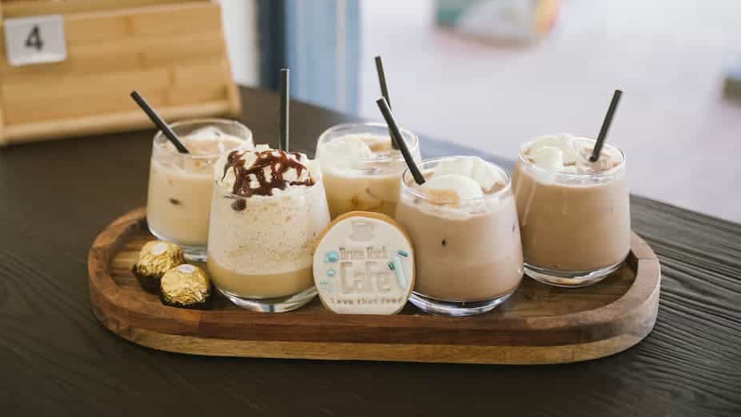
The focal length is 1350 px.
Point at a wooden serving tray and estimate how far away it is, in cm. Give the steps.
Position in the image: (379, 335)
Edge pixels: (92, 304), (651, 327)
Apparent size = sqrt((651 - 92)**2 + (327 - 304)**2) = 559 px
Real size ~ 37.0 cm
Depth = focal length * real size / apparent size = 1350 * 37.0 / 559 = 89.4 cm
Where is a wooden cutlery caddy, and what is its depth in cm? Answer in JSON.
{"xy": [104, 61], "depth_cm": 125.7}
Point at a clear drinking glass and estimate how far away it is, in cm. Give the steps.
Position in the image: (460, 245)
Edge pixels: (428, 160), (486, 311)
Apparent size = sqrt((486 - 428)**2 + (311 - 160)**2) = 162 px
Real size ~ 10.6 cm
Depth = focal length * real size / apparent size = 1350 * 10.6 / 162 = 88.3 cm
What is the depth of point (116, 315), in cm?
91.8
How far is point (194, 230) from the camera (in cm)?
97.7
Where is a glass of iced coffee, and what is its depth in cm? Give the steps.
Position in the image: (266, 228)
Edge pixels: (261, 310), (270, 149)
Apparent size = sqrt((270 - 261)**2 + (310 - 149)**2) = 161 px
Real size ~ 10.8 cm
Depth = focal length * real size / apparent size = 1350 * 10.8 / 161 = 90.6 cm
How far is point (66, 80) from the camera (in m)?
1.25
